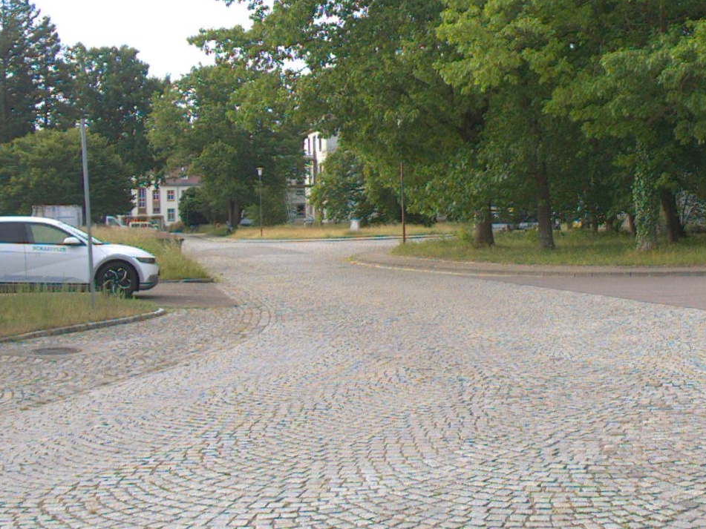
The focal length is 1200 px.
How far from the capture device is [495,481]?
6.65 metres

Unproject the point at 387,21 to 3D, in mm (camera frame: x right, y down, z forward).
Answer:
(1002, -6744, 34734)

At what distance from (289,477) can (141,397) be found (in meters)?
4.31

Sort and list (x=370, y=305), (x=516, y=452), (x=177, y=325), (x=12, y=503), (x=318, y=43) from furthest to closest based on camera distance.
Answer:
(x=318, y=43) → (x=370, y=305) → (x=177, y=325) → (x=516, y=452) → (x=12, y=503)

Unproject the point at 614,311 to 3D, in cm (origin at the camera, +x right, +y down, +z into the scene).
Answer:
(387, 68, 1754)

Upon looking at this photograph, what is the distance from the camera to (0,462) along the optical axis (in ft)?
26.6

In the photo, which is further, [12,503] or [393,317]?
[393,317]

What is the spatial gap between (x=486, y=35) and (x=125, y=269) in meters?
10.1

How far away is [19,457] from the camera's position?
819 cm

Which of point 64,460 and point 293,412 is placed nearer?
point 64,460

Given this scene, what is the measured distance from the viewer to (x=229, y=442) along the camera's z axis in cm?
831

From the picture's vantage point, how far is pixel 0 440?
9.18 metres

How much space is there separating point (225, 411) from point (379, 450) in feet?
7.86

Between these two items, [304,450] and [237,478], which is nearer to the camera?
[237,478]

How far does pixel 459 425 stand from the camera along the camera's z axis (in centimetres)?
846

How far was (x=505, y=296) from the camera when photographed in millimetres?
22054

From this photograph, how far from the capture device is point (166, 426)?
29.9 ft

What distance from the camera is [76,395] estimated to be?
12.4m

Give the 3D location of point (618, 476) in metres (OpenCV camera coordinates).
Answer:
(1.51, 1.15, 6.74)

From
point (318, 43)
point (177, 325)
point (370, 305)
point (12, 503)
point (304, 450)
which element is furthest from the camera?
point (318, 43)

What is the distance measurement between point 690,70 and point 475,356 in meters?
14.7

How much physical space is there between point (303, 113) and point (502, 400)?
105 feet

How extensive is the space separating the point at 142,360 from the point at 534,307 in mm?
6998
